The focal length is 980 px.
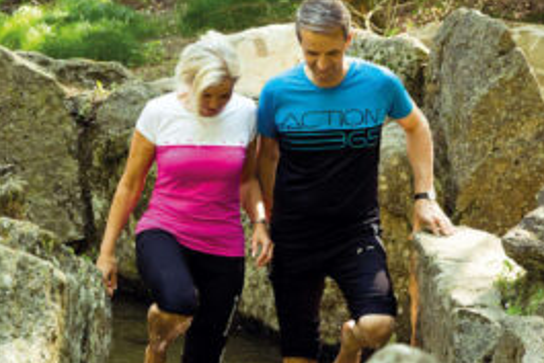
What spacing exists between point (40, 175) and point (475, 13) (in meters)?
4.31

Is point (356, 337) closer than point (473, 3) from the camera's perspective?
Yes

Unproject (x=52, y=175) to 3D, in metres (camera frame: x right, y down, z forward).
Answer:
(-2.15, -0.06, 9.48)

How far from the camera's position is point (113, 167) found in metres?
9.56

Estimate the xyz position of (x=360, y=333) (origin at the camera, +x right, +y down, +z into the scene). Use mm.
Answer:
(452, 785, 5154)

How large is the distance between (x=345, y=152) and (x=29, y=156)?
505cm

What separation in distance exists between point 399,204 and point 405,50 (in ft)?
6.50

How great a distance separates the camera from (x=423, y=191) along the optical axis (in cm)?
552

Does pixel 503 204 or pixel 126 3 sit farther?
pixel 126 3

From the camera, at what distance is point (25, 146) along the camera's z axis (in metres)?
9.32

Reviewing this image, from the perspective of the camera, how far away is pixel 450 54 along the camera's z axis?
8745mm

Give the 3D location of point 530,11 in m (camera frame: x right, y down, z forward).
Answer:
(3.92, -2.60, 15.26)

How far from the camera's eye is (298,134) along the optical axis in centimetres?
506

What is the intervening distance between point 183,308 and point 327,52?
4.94 ft

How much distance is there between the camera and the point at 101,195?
378 inches

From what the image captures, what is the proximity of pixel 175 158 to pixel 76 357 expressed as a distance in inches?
48.3

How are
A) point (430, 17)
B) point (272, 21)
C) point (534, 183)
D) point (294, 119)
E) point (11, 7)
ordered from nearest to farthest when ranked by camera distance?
point (294, 119), point (534, 183), point (430, 17), point (272, 21), point (11, 7)

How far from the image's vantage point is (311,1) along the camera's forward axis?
4929 mm

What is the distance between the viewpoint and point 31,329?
15.9 feet

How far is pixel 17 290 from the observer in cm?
495

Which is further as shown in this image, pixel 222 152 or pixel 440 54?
pixel 440 54

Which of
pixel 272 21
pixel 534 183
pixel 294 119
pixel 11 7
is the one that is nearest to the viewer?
pixel 294 119

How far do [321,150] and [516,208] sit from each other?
3.47 metres
